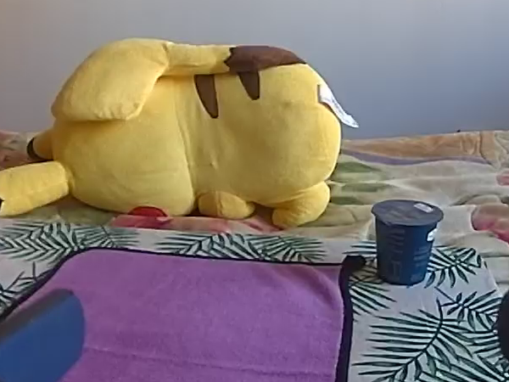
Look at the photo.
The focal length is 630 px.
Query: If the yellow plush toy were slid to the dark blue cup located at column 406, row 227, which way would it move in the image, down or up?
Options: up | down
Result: down
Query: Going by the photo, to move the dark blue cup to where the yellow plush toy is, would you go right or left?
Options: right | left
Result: left
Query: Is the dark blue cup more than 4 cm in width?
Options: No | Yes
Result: Yes
